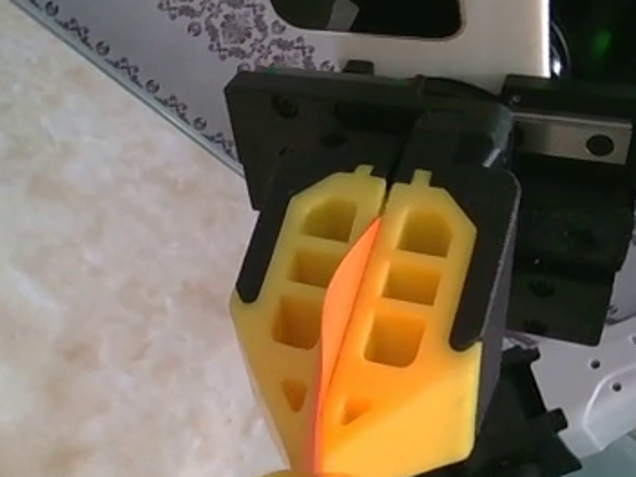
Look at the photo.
- In this photo, does the point at (477, 347) lie less than 0.2 metres from the point the shot was taken from? Answer yes or no.
- yes
- what depth is the point at (214, 138) at
[metres]
- 0.735 metres
- What distance is the point at (448, 122) from the camera at, in metres?
- 0.148 metres
- Depth check: which is nearer the camera, the point at (120, 345) or the point at (194, 198)?
- the point at (120, 345)
